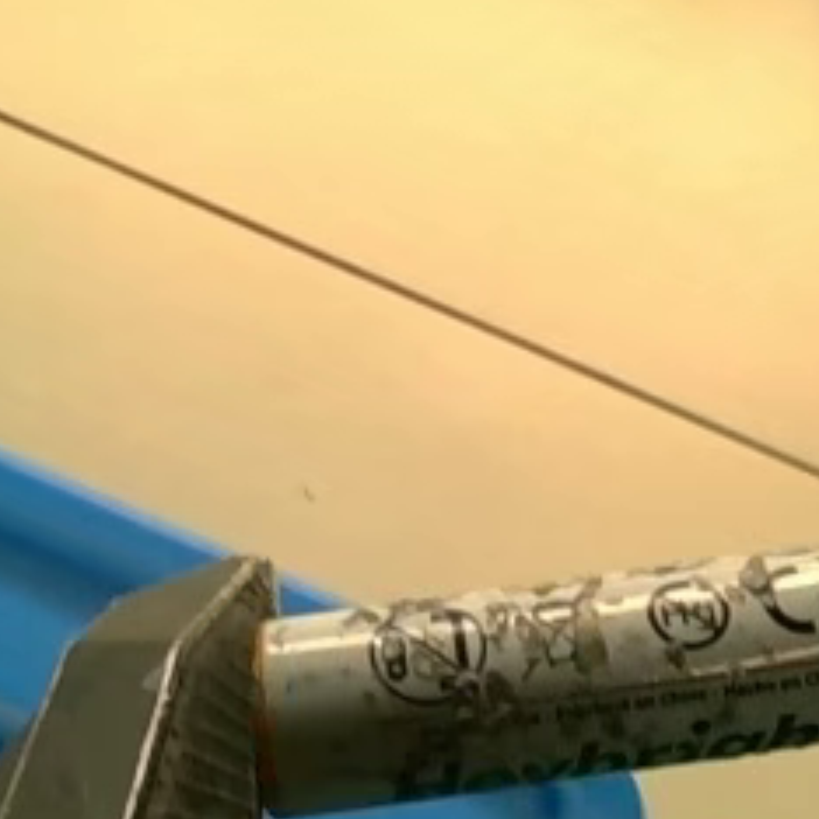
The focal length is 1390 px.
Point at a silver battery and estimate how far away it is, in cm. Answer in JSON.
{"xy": [719, 659], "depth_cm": 9.3}
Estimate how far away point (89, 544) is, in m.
0.167
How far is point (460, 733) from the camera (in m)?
0.092
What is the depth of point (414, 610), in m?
0.094
